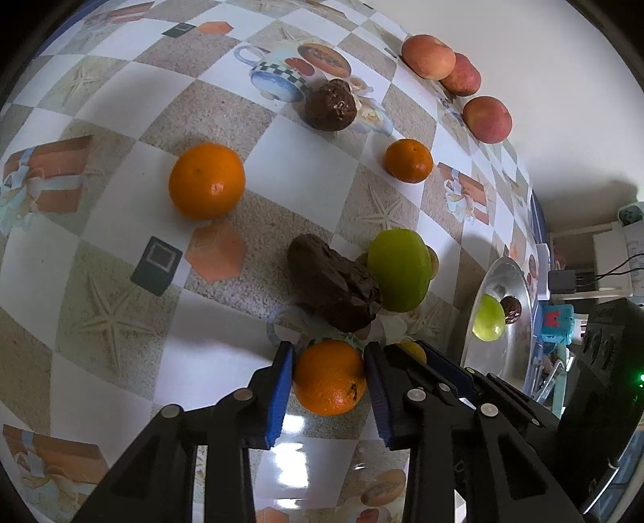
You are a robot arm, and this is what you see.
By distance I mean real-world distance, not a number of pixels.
measured distance pixel <302, 486> to pixel <336, 178>:
208 mm
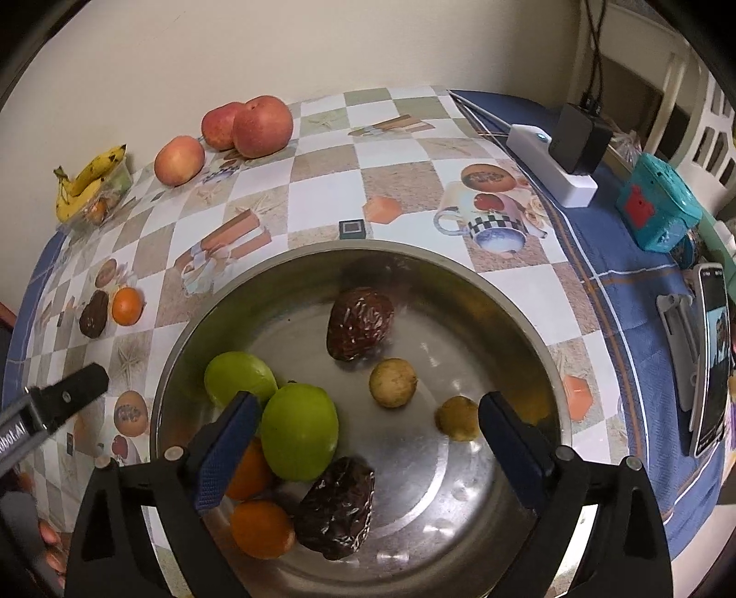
measured distance pixel <218, 173> to pixel <591, 249>:
402 mm
